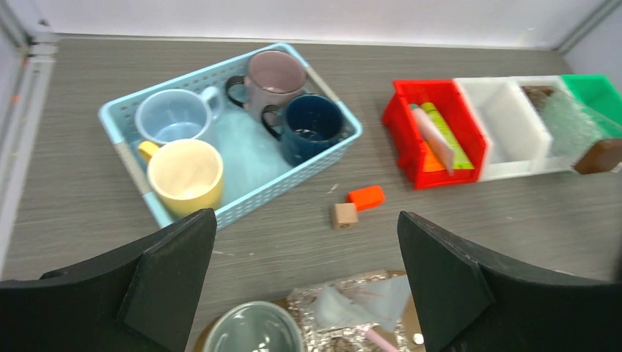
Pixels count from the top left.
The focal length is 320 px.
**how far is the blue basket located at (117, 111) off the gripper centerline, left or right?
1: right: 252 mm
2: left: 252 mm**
2

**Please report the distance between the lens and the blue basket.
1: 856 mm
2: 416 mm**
2

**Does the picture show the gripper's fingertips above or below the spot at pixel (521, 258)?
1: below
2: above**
2

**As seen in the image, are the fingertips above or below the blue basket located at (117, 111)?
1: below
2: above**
1

